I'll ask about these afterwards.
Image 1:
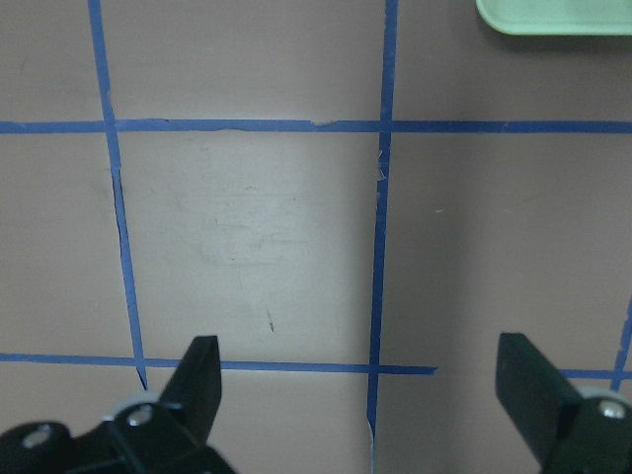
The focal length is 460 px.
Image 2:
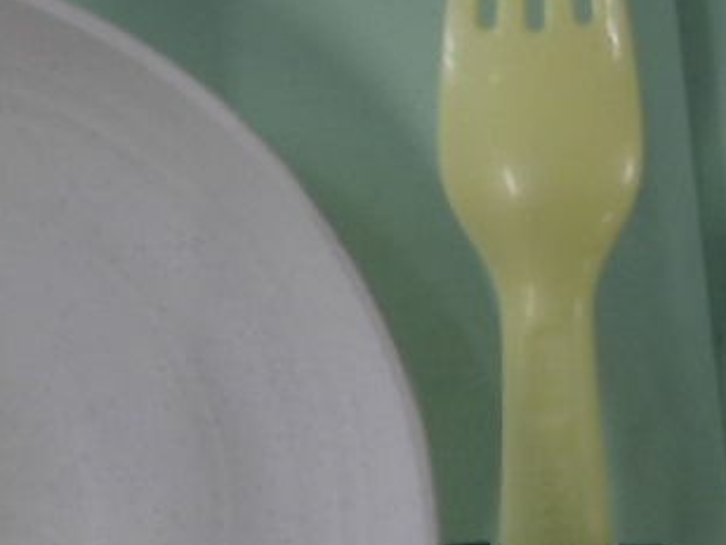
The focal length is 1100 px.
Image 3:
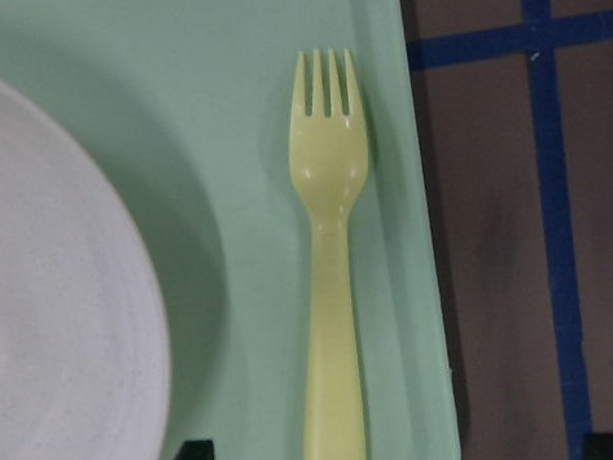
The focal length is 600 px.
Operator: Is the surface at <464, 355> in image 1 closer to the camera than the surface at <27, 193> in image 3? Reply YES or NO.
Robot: NO
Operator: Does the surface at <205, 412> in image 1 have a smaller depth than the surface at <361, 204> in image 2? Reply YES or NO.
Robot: YES
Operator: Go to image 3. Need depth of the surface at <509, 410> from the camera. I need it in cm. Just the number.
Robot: 21.5
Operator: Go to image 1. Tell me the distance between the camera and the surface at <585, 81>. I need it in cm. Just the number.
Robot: 37.7
